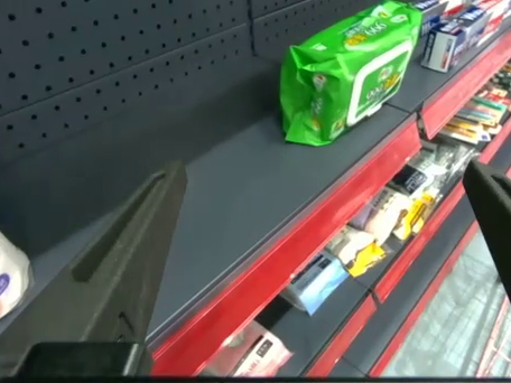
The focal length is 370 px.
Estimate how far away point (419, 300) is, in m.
1.153
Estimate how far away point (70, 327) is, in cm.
7.3
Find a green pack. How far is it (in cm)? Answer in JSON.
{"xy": [351, 69], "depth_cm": 36.5}
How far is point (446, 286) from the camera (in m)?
1.321
